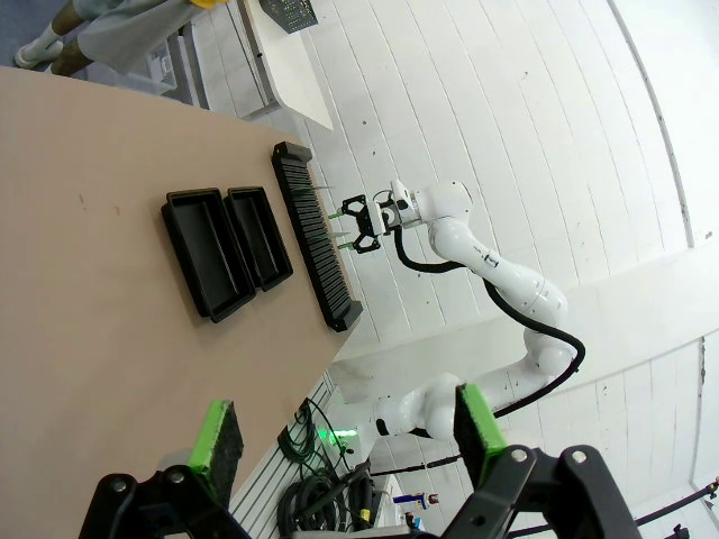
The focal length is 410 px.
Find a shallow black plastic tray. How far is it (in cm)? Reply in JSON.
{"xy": [210, 258], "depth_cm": 60.6}
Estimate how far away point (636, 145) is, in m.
1.768
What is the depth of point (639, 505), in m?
2.033
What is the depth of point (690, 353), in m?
1.819
